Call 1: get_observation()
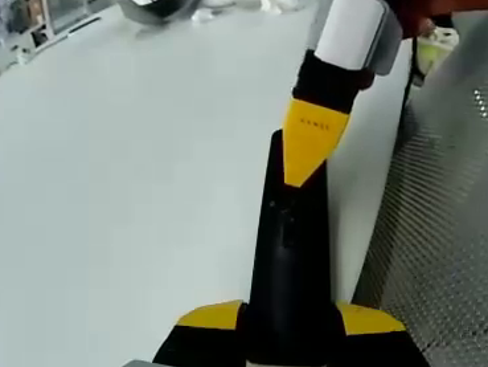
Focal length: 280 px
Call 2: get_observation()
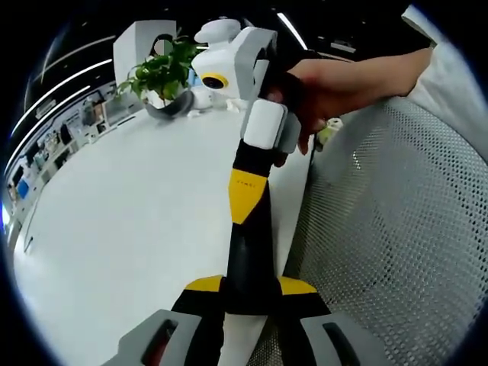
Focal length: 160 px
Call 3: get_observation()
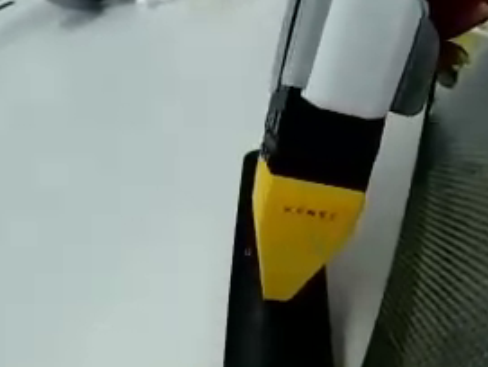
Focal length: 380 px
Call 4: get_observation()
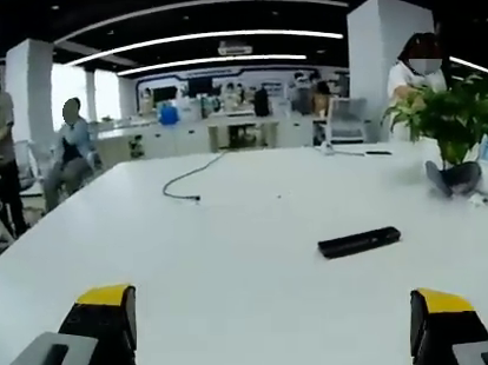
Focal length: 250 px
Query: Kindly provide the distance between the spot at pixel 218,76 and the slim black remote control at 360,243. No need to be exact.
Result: Roughly 466 centimetres
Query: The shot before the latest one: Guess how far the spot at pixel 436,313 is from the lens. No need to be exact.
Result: Roughly 14 centimetres
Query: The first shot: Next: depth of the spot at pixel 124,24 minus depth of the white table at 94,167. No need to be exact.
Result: Roughly 34 centimetres
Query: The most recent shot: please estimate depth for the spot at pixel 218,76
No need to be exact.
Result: Roughly 445 centimetres
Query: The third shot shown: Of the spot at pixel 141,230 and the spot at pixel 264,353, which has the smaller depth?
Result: The spot at pixel 264,353
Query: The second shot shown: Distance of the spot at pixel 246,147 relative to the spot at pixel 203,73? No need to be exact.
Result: Roughly 9 centimetres
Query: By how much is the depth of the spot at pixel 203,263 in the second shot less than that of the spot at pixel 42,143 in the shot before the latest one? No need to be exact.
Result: 12 centimetres
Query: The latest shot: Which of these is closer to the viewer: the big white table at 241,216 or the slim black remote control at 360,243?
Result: The slim black remote control
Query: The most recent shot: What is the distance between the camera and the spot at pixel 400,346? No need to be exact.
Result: Roughly 18 centimetres
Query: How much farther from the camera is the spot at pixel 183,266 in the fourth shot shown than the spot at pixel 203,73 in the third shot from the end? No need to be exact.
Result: 26 centimetres
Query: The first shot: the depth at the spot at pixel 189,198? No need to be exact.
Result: Roughly 18 centimetres
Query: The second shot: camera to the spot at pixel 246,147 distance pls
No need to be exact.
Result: Roughly 10 centimetres
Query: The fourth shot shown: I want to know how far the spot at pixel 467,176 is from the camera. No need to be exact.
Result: Roughly 47 centimetres
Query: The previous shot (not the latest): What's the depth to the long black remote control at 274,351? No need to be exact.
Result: Roughly 10 centimetres
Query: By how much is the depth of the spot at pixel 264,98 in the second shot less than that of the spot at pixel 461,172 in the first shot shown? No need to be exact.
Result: 4 centimetres
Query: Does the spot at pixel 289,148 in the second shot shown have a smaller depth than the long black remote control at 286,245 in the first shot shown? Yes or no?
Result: Yes
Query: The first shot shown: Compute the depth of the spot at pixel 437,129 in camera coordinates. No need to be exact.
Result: Roughly 16 centimetres
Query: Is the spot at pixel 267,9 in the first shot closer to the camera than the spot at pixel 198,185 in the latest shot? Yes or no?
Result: Yes
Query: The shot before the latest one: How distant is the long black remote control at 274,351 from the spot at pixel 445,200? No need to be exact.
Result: Roughly 13 centimetres
